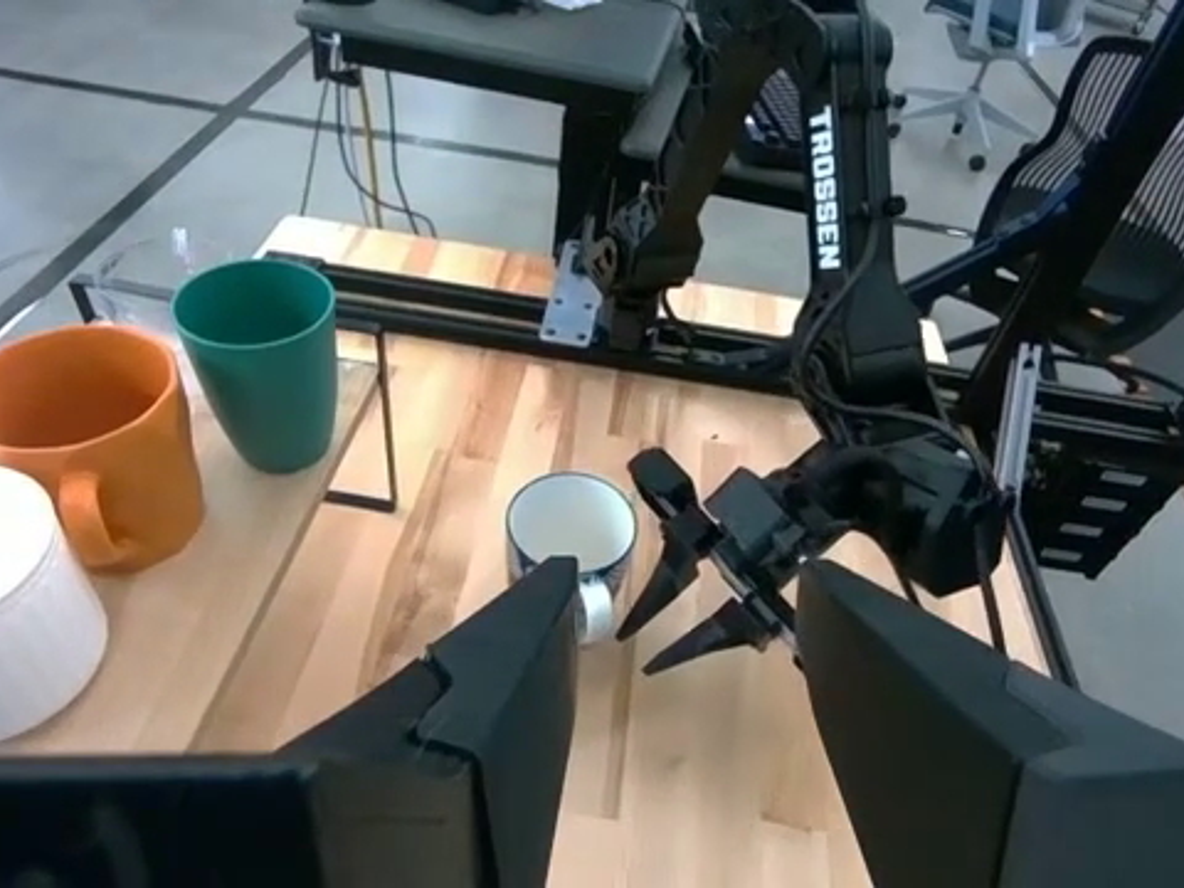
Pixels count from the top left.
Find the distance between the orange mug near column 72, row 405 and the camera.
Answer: 39.2 cm.
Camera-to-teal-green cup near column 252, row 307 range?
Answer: 44.8 cm.
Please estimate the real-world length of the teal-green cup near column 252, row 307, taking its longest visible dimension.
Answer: 11.7 cm.
